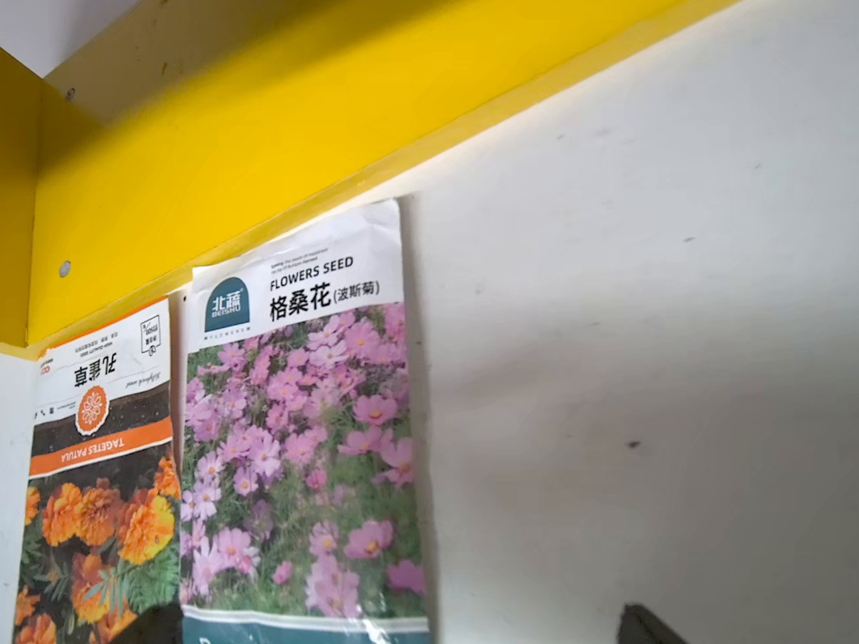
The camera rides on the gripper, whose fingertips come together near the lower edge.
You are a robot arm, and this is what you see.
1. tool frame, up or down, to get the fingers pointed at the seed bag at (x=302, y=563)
down
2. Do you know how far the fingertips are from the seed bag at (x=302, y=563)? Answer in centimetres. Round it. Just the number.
8
